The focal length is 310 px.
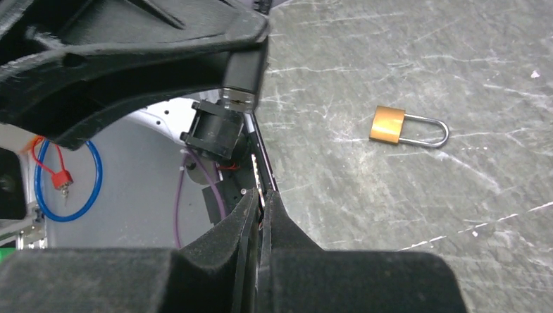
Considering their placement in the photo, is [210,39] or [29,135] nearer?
[210,39]

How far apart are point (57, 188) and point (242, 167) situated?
41.4 cm

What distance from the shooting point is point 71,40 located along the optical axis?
0.131m

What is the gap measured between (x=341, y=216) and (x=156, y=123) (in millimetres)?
313

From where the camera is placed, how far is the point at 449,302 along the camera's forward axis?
0.030 metres

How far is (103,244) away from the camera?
1.951ft

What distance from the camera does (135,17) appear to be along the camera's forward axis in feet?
0.447

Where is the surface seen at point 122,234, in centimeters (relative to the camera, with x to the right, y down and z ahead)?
(-30.0, 15.1, 58.8)

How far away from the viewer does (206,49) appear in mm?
133

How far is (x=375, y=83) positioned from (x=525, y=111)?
22.0 centimetres

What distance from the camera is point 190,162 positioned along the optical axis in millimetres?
580

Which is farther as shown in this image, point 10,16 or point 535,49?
point 535,49

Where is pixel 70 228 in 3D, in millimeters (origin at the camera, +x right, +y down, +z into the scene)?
(-430, 149, 627)

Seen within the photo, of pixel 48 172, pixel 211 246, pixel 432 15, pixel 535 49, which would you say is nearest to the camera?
pixel 211 246

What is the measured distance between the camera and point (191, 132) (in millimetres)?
422

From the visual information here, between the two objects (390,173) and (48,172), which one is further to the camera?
(48,172)

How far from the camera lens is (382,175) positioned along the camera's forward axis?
1.597 feet

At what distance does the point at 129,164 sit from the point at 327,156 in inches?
15.76

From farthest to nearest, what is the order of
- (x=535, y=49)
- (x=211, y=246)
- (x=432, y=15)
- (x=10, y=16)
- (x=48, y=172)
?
(x=48, y=172) > (x=432, y=15) > (x=535, y=49) > (x=10, y=16) > (x=211, y=246)

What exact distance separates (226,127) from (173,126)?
0.237ft

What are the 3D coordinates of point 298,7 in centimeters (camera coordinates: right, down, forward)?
(4.3, -29.6, 60.5)

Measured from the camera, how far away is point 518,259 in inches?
16.27

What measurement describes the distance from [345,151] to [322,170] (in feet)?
0.159
